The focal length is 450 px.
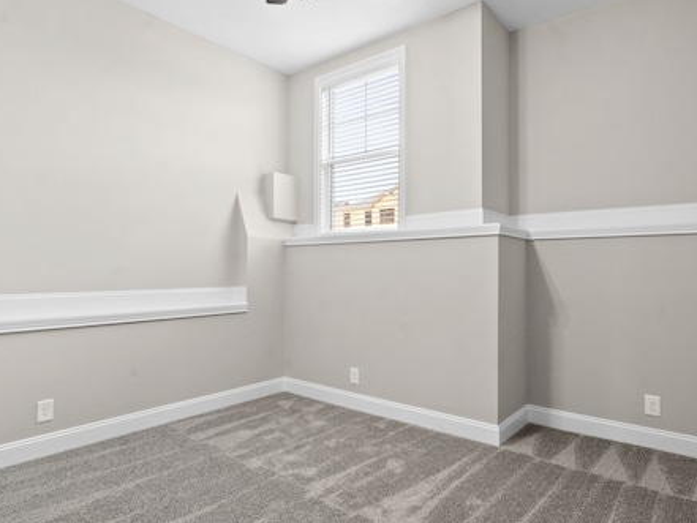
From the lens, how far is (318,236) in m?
4.04

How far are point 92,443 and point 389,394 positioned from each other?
207 cm

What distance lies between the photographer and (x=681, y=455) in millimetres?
2728

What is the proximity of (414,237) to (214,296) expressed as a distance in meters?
1.77

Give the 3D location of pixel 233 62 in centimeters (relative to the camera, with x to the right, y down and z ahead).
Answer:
(-103, -178, 398)

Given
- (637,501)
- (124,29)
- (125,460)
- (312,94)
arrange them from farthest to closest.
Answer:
(312,94)
(124,29)
(125,460)
(637,501)

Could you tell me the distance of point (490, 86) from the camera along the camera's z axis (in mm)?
3325

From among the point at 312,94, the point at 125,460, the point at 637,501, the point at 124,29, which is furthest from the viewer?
the point at 312,94

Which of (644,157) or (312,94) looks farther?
(312,94)

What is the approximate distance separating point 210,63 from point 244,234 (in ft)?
4.84

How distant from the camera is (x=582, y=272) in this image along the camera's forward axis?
3.15 metres

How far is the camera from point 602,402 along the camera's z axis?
3.05 m

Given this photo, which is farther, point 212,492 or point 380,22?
point 380,22

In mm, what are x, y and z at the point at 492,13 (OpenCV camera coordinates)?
(1076, -1859, 3357)

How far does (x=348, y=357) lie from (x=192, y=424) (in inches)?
51.0

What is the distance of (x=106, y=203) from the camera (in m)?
3.14

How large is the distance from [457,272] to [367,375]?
3.73 feet

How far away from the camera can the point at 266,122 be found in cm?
429

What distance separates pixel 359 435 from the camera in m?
3.09

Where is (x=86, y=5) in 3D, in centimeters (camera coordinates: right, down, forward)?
(-180, -176, 305)

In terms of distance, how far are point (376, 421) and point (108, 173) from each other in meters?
2.66

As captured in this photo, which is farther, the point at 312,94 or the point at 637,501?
the point at 312,94

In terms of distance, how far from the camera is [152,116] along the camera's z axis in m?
3.41
